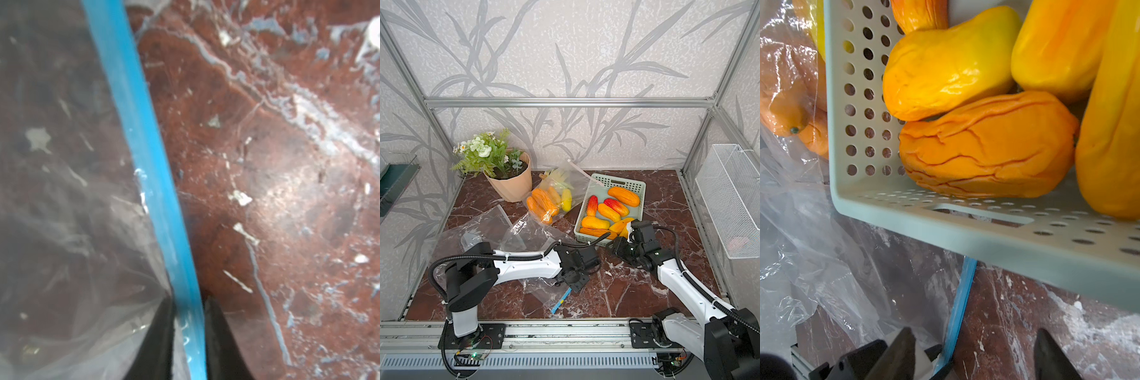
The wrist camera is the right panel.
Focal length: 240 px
Need the vertical delta between the gripper's pointing axis and the basket at (1045,236) in gripper coordinates. In centimetres, please.
=> up 3.5cm
Relative to my fingertips, how far to the side is the orange mango at (989,146), in centimetres?
=> right 0.8cm
What is the lateral distance, with direction, from the gripper tips to the basket at (1045,236), in centimetres?
=> right 2.7cm
